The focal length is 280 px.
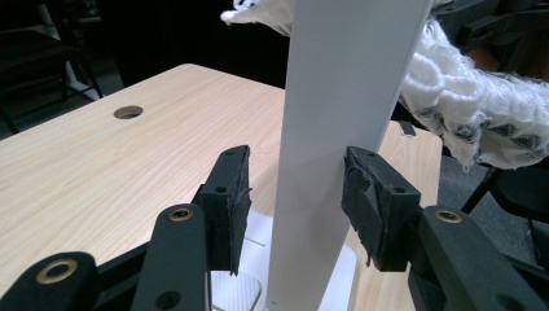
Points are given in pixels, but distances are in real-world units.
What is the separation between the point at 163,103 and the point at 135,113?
5.7 cm

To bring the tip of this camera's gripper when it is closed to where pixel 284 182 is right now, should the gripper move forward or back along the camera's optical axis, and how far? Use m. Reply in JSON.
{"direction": "forward", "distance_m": 0.021}

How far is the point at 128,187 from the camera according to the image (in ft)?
1.181

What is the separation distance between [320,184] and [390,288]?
0.725ft

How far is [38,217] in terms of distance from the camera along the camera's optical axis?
12.45 inches

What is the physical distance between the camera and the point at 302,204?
0.427 feet

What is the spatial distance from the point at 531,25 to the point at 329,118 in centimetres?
10.4

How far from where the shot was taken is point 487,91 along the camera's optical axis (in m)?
0.113

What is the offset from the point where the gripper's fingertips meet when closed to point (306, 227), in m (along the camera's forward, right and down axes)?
(0.029, 0.006, 0.029)

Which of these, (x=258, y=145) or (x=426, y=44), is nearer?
(x=426, y=44)

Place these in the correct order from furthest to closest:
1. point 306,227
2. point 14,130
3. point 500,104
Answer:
point 14,130, point 306,227, point 500,104

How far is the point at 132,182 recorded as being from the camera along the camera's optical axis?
1.210ft

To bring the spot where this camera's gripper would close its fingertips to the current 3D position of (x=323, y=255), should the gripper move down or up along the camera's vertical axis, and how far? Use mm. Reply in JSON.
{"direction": "down", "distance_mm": 48}

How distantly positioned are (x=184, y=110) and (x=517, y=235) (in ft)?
5.117

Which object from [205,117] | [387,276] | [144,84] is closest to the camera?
[387,276]

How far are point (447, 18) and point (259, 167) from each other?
31.4 centimetres

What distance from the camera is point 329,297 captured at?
264 mm

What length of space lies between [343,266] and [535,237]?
1.476 metres

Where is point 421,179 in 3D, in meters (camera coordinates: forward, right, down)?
(0.407, 0.213, 0.034)

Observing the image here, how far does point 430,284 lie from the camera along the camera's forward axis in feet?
0.219

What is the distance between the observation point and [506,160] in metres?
0.131

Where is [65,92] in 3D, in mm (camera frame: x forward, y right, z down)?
(1582, -1187, -358)

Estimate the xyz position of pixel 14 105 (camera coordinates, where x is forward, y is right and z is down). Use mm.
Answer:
(1576, -1466, -283)

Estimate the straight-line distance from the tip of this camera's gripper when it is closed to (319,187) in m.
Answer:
0.012

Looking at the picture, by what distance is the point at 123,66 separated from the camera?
1.428 meters

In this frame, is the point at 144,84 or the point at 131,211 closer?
the point at 131,211

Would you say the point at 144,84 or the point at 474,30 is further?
the point at 144,84
